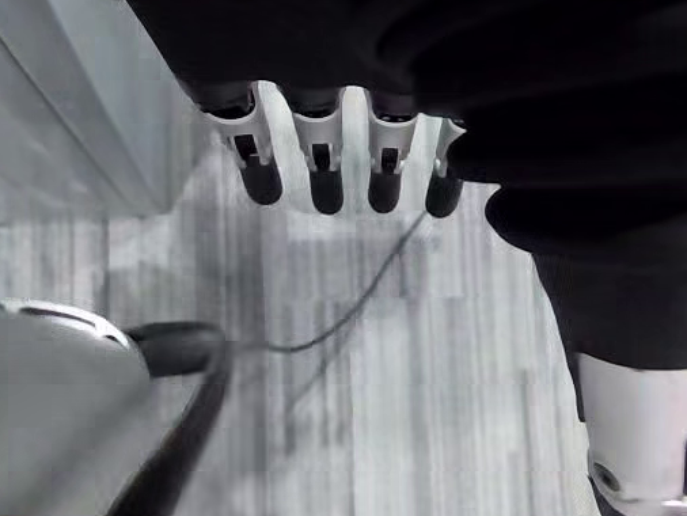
Point (94,211) has a depth from the camera of 56.3 cm.
Point (102,402) sits 20.3 cm from the camera.
Of point (465,390) and point (215,455), the one nearer the lens is point (215,455).
Relative to the camera, point (179,190) sits at a depth of 64.0 cm.
Measured from the camera, point (350,408) is 65.7 cm away.
Point (500,456) is at a depth of 71.6 cm.
The straight-line distance between point (215,455) and point (350,408) is 21.3 cm.
